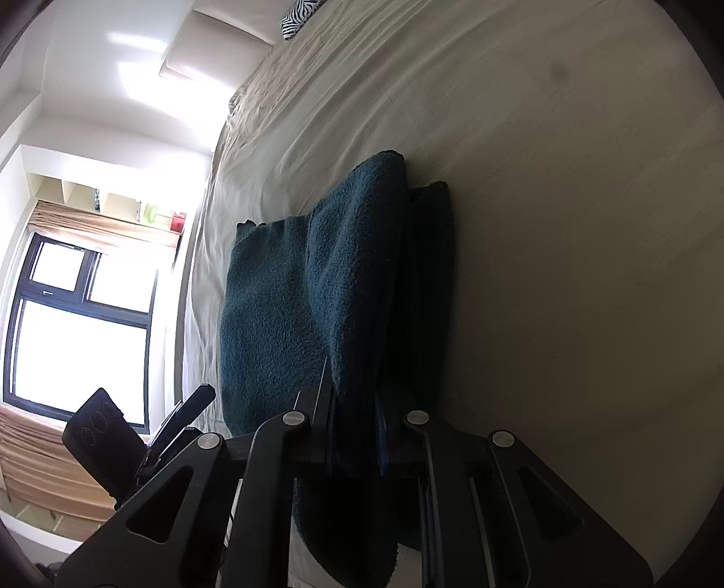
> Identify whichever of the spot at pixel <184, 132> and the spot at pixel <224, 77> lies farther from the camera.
the spot at pixel <184, 132>
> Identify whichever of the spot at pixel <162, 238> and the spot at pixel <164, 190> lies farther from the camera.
the spot at pixel <162, 238>
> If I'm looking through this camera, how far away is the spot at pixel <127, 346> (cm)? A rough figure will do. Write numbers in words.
two hundred three centimetres
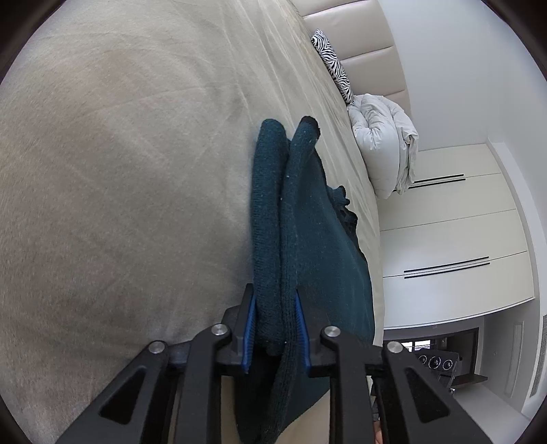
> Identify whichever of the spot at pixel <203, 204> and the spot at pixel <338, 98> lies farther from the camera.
the spot at pixel <338, 98>
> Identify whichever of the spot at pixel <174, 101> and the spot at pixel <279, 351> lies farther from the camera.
the spot at pixel <279, 351>
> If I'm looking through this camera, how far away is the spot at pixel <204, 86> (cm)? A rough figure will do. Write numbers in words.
ten centimetres
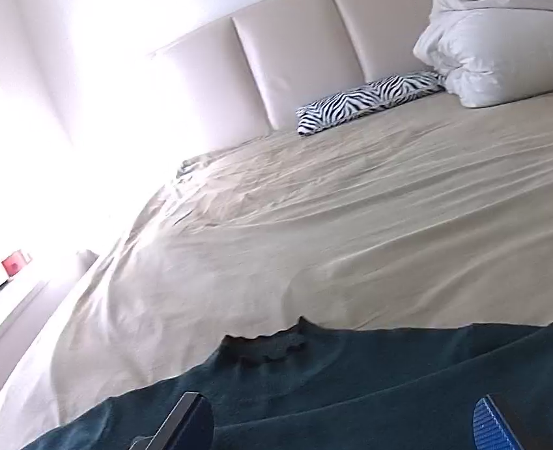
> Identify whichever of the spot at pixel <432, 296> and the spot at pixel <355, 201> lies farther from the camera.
the spot at pixel <355, 201>
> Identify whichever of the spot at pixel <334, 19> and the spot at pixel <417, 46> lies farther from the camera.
the spot at pixel <334, 19>
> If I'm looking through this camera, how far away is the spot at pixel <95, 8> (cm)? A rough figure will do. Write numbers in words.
one hundred ninety-four centimetres
